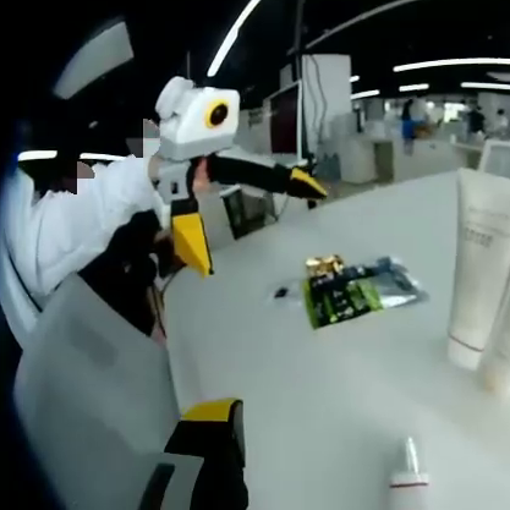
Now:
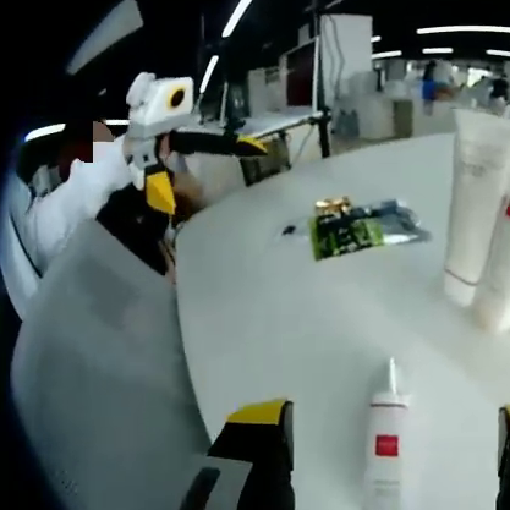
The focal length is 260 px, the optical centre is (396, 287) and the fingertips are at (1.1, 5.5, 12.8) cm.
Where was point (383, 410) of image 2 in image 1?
[405, 490]
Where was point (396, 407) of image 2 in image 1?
[418, 486]
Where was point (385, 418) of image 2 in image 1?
[408, 498]
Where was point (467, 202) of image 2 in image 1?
[473, 269]
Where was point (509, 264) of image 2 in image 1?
out of view
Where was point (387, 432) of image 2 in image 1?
out of view
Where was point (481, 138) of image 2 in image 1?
[488, 206]
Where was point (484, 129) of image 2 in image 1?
[492, 195]
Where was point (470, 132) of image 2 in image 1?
[476, 199]
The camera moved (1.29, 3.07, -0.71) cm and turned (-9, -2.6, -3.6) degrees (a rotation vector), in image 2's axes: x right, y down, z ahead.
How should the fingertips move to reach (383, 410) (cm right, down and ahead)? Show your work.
Same point in image 1: (405, 490)
Lens distortion: too large to triangulate
Depth: about 16.1 cm
Right of the camera: about -0.9 cm
Down from the camera: about 8.3 cm
From the fingertips = (right, down, depth) - fingertips = (-0.9, 8.3, 16.1) - (1.1, 5.5, 12.8) = (-2.0, 2.8, 3.3) cm
Would closing now pinch that exact spot? no
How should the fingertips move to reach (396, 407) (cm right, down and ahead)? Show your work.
Same point in image 1: (418, 486)
Lens distortion: too large to triangulate
Depth: about 16.2 cm
Right of the camera: about 0.0 cm
Down from the camera: about 8.1 cm
From the fingertips = (right, down, depth) - fingertips = (0.0, 8.1, 16.2) - (1.1, 5.5, 12.8) = (-1.1, 2.6, 3.4) cm
Would closing now pinch that exact spot? no
